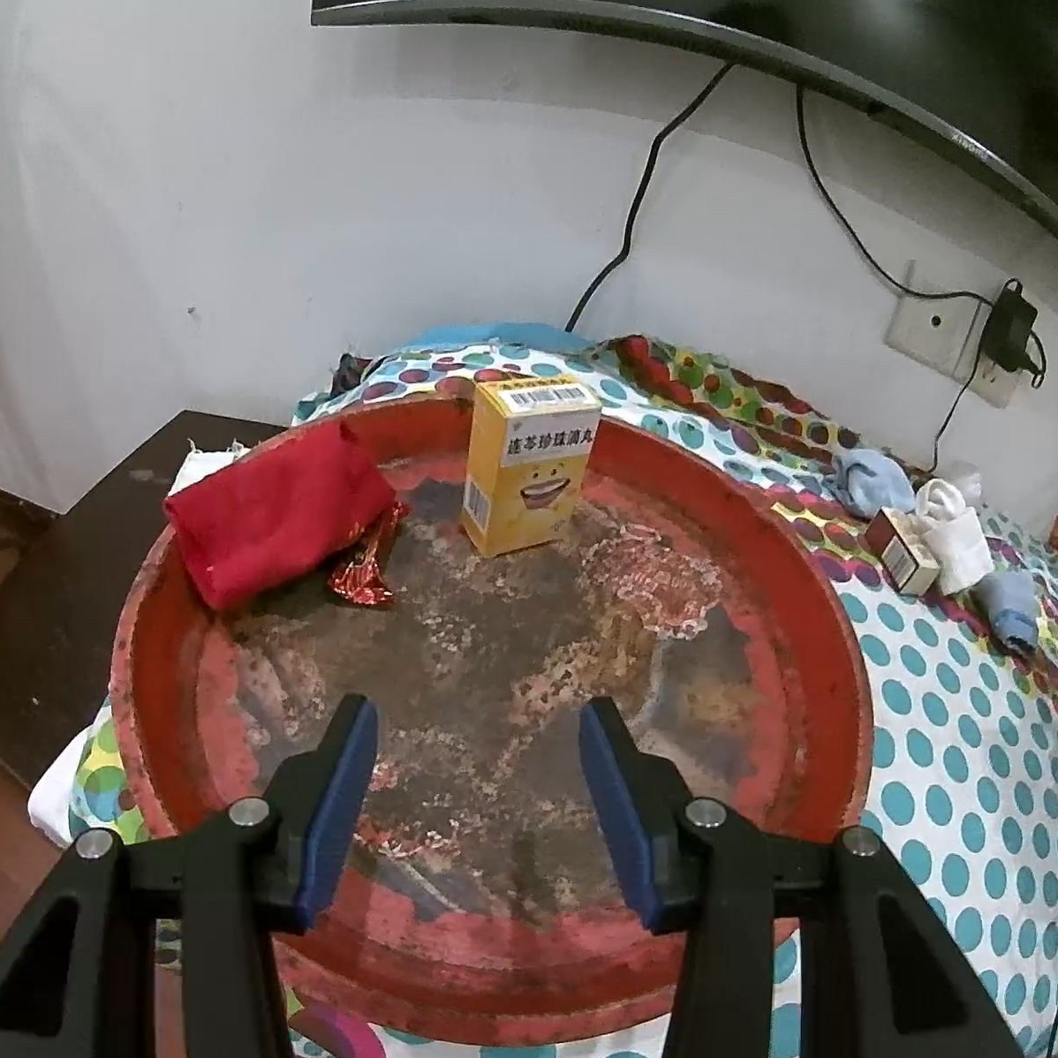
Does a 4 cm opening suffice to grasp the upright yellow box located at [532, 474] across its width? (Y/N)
N

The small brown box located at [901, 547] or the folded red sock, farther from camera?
the small brown box

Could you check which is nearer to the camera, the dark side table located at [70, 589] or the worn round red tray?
the worn round red tray

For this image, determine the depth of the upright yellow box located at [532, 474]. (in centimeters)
approximately 24.4 cm

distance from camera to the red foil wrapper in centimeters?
approximately 23.9 cm

